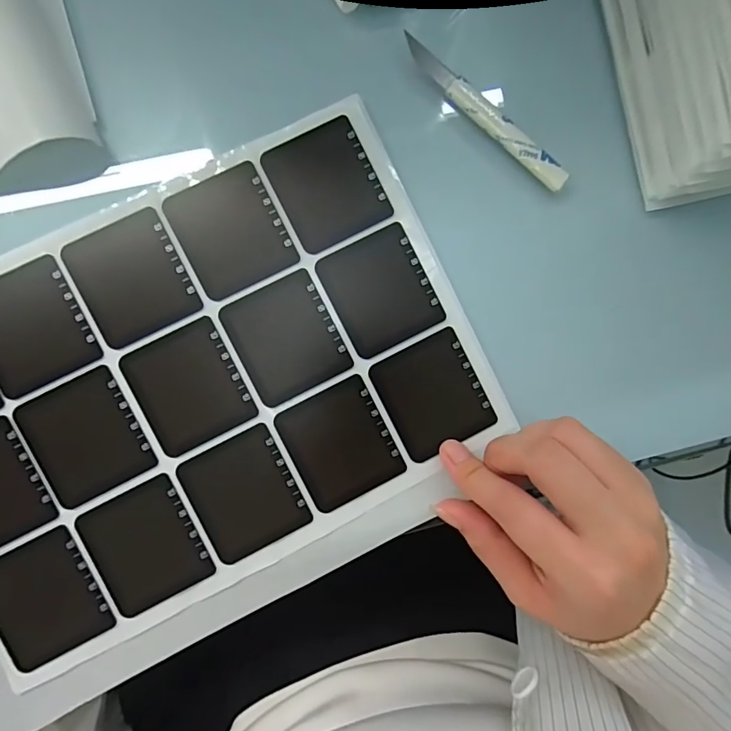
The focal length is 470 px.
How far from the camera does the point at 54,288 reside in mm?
223

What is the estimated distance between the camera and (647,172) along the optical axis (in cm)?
24.4

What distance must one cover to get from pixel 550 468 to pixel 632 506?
0.035 meters

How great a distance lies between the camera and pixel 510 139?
0.240 metres

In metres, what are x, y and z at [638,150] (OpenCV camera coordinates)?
(0.143, -0.113, 0.246)

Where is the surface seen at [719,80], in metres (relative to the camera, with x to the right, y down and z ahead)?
(0.148, -0.119, 0.196)

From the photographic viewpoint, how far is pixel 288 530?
23.3 centimetres

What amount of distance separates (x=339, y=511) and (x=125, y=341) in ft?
0.441

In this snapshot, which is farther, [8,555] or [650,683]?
[8,555]

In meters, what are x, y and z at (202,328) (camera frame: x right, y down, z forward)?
(-0.080, -0.018, 0.230)

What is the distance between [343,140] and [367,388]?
12.5cm

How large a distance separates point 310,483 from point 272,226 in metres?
0.129

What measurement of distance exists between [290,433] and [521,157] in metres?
0.183

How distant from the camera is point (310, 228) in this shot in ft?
0.770

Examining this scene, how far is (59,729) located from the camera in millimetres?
443

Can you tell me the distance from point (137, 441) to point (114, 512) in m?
0.037

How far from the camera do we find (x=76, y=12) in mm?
227

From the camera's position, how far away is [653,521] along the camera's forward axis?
0.632ft

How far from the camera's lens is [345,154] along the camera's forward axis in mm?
235

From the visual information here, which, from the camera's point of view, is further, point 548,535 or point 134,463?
point 134,463

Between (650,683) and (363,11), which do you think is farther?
(363,11)
